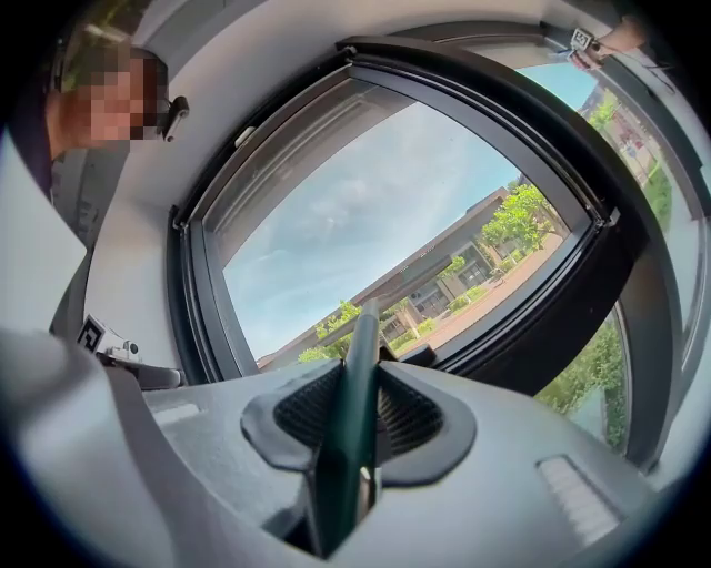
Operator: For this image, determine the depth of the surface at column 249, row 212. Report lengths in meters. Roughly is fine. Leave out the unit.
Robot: 0.51
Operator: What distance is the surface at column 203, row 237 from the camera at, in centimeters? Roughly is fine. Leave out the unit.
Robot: 49
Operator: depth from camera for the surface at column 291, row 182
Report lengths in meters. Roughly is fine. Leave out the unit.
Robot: 0.47
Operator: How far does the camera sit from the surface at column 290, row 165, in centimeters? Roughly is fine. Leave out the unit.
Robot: 47
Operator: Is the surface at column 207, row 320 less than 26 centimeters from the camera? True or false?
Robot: False
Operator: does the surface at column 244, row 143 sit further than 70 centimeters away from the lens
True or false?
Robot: False
